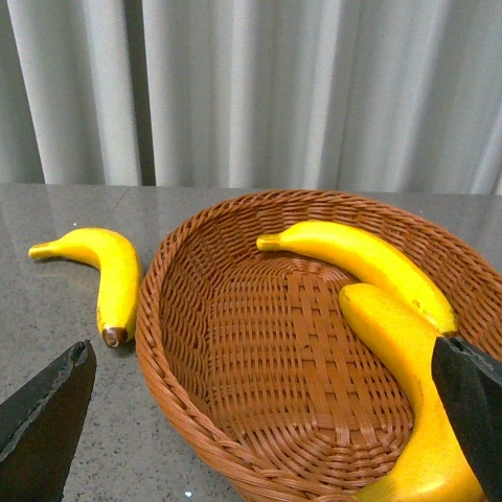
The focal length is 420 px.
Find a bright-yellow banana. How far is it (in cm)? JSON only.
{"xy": [349, 248], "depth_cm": 38.3}
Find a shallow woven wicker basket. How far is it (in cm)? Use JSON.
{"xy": [256, 370], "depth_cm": 29.3}
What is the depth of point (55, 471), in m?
0.08
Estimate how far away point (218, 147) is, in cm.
64.4
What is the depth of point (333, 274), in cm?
39.6
